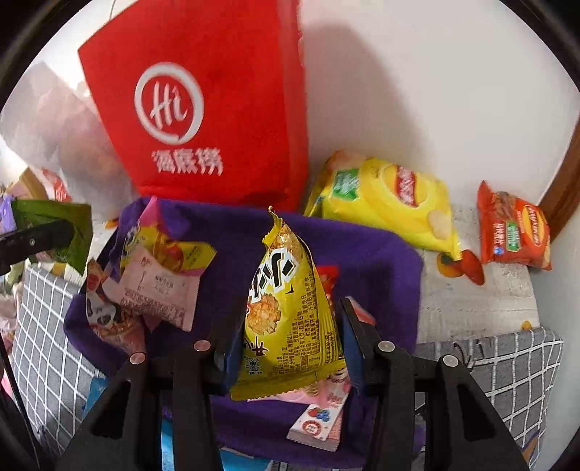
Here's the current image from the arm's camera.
Prompt: For this image, determine the depth of the red bag at column 203, row 108.
Response: 145 mm

Prompt: Is distance camera to the flat pink-and-white packet at column 319, row 424 smaller than 60 mm?
Response: Nope

Prompt: The pink packet at column 160, row 286 and the point at column 380, row 368: distance?
Response: 175 mm

Prompt: The point at column 380, row 368 closer than 30 mm to the lens?
Response: Nope

Prompt: What distance separates the worktop at column 471, row 300 from the camera?
Response: 192 mm

Prompt: What is the distance between the camera and the pink packet at column 160, row 286?
Response: 163 mm

Prompt: Tell me the distance from the viewpoint to the large yellow crisp bag at column 384, row 206.
Response: 218 mm

Prompt: Who's closer to the camera, the point at column 334, row 189 or the yellow snack packet at column 286, row 312?
Response: The yellow snack packet at column 286, row 312

